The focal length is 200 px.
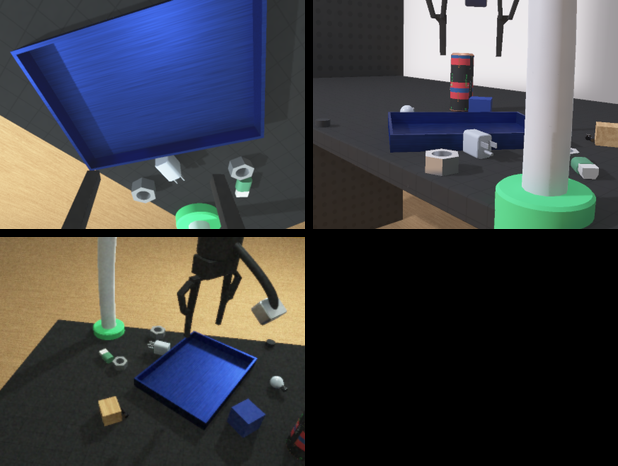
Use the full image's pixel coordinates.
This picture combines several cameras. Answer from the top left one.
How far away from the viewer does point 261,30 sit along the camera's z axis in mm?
191

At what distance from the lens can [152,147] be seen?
0.987ft

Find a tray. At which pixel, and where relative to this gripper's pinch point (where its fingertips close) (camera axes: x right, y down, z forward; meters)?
(156, 80), offset (0.002, -0.087, 0.098)

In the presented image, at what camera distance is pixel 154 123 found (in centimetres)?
27.8

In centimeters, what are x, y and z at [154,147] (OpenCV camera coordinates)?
(0.3, 5.0, 29.8)

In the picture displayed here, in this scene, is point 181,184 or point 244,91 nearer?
point 244,91

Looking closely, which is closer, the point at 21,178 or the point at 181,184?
the point at 181,184

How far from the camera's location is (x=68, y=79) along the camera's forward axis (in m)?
0.245

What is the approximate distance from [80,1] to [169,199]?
34.5cm

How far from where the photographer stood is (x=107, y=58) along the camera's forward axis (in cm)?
23.0

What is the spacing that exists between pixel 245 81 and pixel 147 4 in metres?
0.143

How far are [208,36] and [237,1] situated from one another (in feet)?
0.133

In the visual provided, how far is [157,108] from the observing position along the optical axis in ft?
0.867

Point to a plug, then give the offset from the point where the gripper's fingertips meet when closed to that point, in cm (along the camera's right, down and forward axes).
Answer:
[243, 187], offset (14.9, 7.6, 18.4)

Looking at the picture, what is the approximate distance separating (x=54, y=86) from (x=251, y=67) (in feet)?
0.789

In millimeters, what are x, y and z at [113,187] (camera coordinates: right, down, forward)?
(-306, 582, 1592)

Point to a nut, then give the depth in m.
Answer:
(145,186), 0.332 m

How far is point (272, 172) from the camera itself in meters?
0.331

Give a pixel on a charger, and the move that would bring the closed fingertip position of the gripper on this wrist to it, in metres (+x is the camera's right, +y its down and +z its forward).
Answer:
(169, 168), offset (0.022, 0.031, 0.139)

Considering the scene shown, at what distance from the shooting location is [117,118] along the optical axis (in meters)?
0.275

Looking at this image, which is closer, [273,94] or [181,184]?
[273,94]
